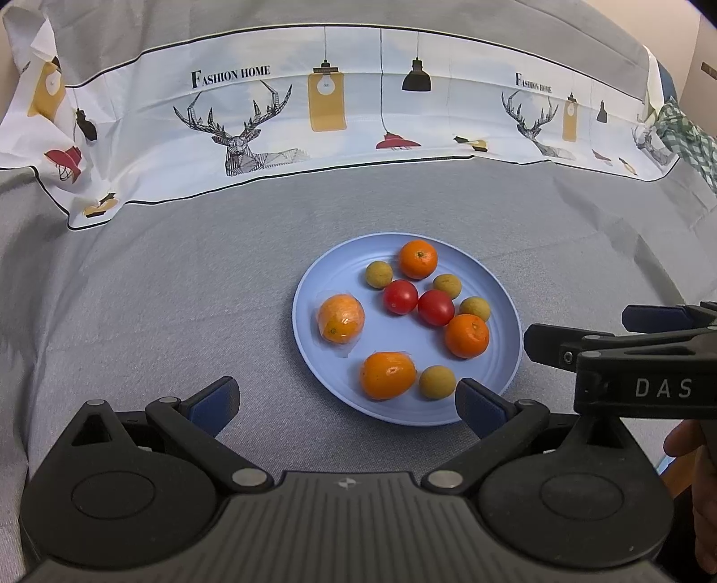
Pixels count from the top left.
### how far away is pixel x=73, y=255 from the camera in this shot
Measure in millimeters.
319mm

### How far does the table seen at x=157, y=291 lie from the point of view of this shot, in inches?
11.7in

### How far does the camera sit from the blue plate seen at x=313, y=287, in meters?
0.299m

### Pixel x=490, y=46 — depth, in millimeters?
477mm

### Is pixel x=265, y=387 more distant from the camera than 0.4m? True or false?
false

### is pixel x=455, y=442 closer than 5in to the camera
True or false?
false

